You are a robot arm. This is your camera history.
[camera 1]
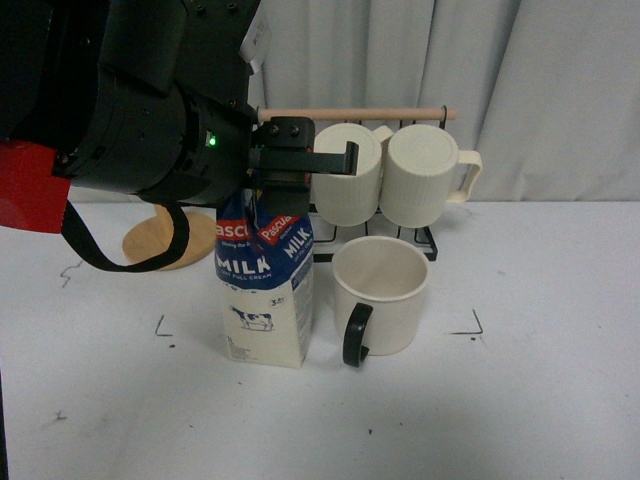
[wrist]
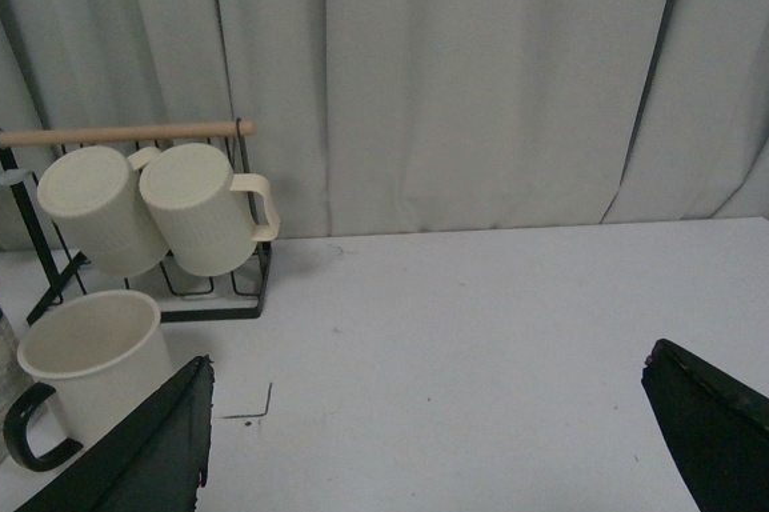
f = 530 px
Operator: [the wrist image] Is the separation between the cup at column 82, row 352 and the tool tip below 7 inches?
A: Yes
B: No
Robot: B
